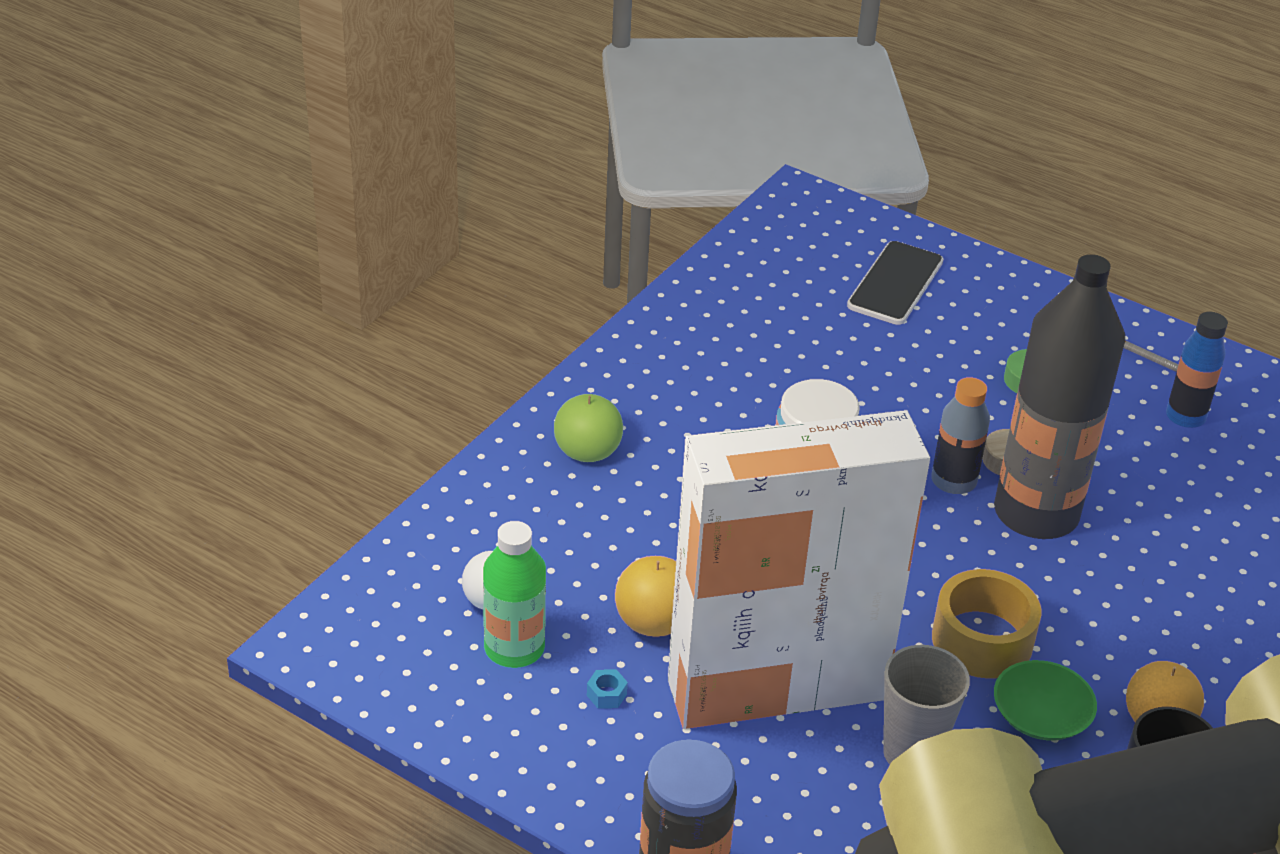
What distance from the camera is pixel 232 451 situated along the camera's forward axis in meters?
3.08

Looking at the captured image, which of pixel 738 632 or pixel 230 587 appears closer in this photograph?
pixel 738 632

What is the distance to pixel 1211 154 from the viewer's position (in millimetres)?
3806

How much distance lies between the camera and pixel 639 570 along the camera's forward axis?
1.90 meters

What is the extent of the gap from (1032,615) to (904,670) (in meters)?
0.17

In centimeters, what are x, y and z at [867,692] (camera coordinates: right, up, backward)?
(20.8, -24.3, -187.1)

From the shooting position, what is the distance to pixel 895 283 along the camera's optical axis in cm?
235.3

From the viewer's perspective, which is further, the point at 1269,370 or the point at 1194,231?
the point at 1194,231

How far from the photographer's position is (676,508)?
206.7cm

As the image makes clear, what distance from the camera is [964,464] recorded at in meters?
2.07

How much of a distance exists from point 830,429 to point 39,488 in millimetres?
1663

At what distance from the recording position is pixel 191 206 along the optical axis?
354.9 cm

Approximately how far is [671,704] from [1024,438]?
17.28 inches

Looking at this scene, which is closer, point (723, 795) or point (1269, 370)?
point (723, 795)

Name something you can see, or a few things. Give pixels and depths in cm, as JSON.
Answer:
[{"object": "phone", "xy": [895, 282], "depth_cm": 235.5}]

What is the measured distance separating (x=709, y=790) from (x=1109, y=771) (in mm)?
398

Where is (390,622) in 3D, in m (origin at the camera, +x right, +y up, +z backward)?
(-0.236, -0.185, -1.933)

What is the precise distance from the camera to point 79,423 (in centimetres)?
311.3
